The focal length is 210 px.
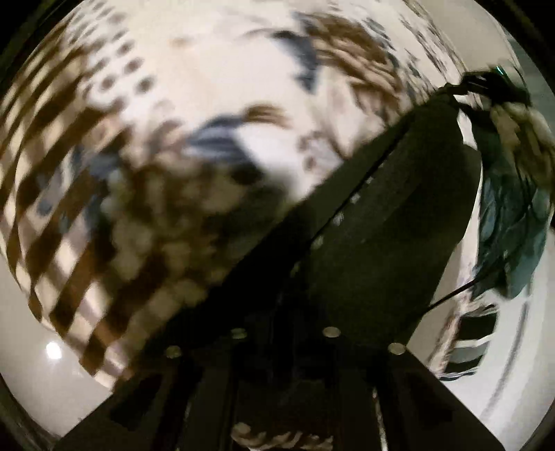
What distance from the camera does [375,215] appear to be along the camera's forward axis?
0.461 ft

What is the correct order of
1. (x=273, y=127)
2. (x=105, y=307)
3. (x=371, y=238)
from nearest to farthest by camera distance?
1. (x=105, y=307)
2. (x=273, y=127)
3. (x=371, y=238)

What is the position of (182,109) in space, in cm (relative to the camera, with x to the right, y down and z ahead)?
(-4.4, -5.7, 7.8)

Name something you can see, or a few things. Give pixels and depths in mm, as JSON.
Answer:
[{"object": "dark garment", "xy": [382, 215], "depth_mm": 144}, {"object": "floral cloth", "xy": [215, 104], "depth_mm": 85}]

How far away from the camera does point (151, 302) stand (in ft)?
0.269

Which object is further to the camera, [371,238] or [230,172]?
[371,238]

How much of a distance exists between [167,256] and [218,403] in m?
0.064

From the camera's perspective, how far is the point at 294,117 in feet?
0.346

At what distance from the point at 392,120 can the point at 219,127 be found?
0.492 feet

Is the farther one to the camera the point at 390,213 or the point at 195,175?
the point at 390,213

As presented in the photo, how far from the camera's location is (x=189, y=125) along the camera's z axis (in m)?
0.081

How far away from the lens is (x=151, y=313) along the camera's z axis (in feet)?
0.269

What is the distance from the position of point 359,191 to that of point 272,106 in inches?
3.04

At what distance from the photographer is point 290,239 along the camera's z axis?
0.370ft

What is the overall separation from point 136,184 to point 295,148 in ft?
0.265

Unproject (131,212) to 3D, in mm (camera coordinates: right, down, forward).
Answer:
(-63, -10, 74)

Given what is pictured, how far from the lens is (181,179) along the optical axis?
0.274 ft

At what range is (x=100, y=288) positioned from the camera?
6.9cm
